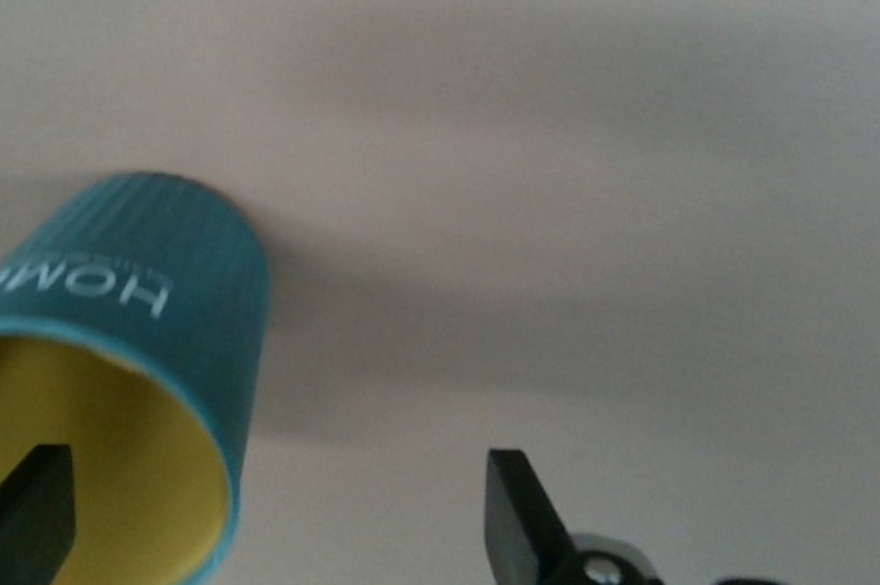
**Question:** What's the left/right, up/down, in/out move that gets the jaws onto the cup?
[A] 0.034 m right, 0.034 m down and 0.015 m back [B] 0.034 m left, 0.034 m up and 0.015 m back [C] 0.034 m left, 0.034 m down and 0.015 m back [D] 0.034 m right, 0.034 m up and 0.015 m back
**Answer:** B

